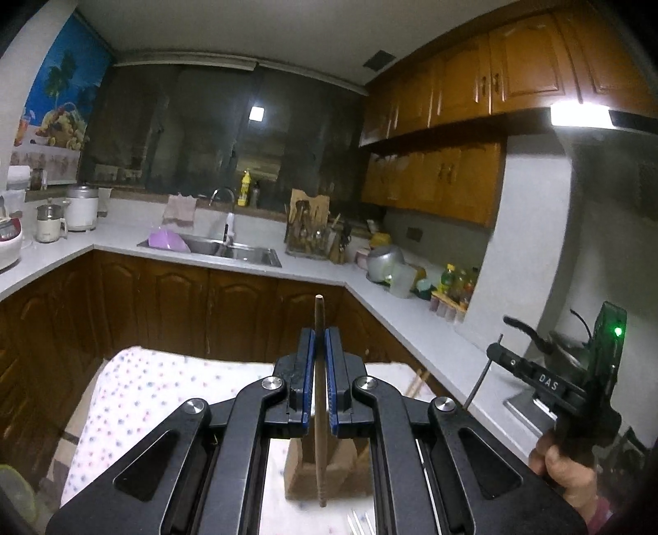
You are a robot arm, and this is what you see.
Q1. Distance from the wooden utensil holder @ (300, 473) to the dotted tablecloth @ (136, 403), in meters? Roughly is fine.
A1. 0.3 m

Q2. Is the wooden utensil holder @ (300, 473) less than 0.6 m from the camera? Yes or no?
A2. yes

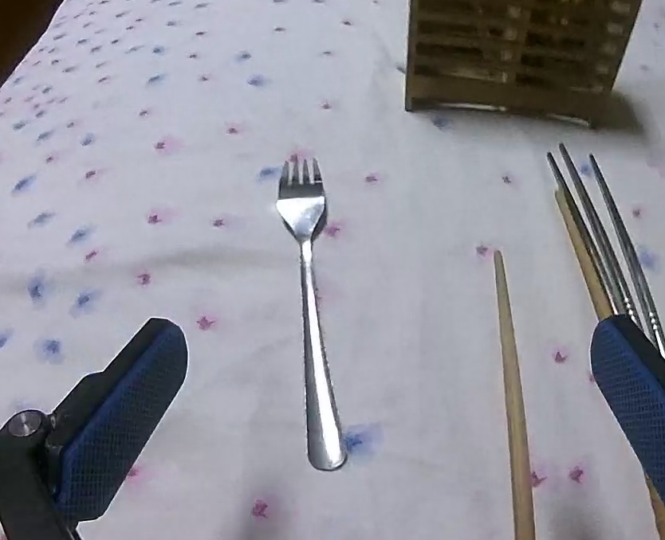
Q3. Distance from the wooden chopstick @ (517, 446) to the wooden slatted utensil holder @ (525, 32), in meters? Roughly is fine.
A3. 0.2 m

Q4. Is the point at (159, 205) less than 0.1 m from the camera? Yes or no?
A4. no

